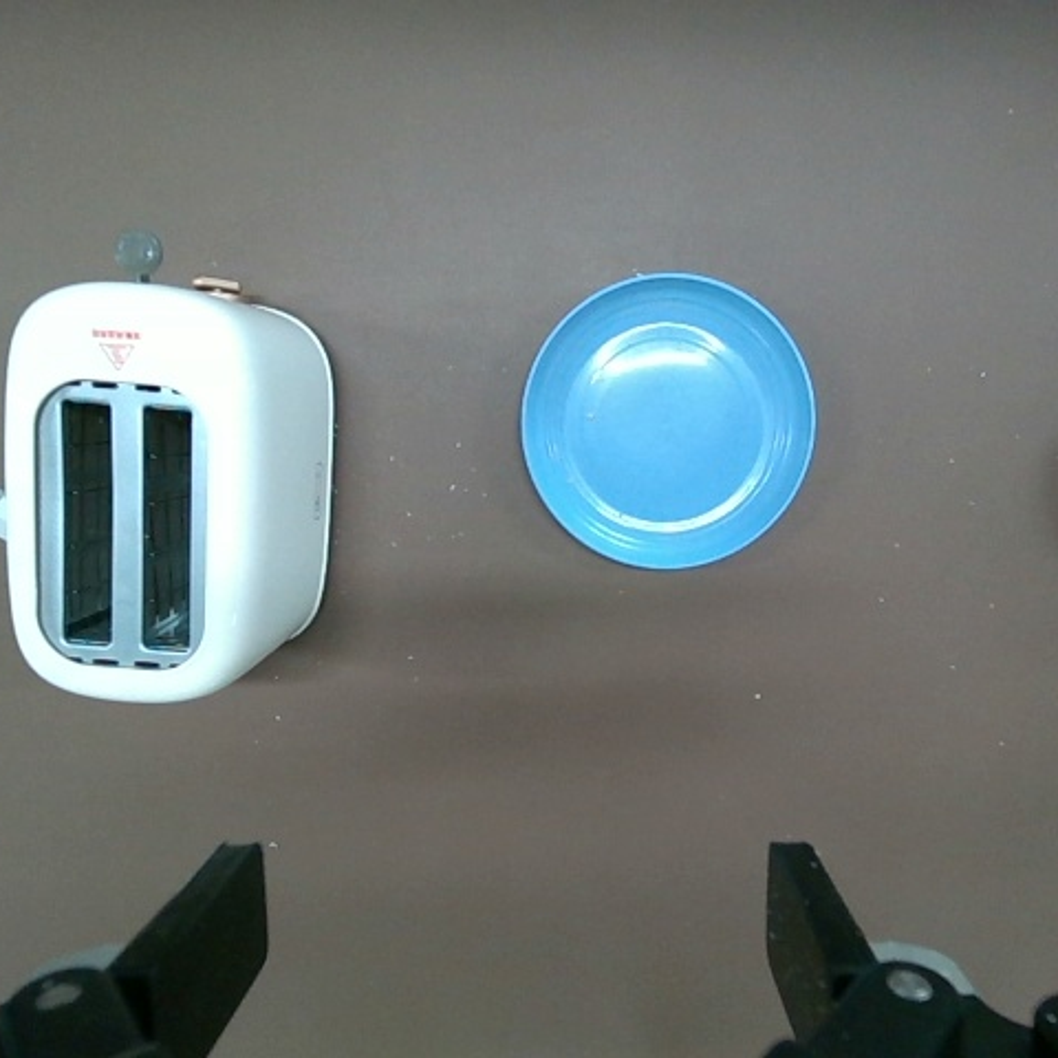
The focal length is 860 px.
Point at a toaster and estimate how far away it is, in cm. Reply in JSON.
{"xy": [162, 505], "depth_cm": 47.3}
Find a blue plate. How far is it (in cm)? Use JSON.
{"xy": [666, 402], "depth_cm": 59.0}
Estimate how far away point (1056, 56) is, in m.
0.567
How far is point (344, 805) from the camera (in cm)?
63.7
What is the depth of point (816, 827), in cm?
64.9
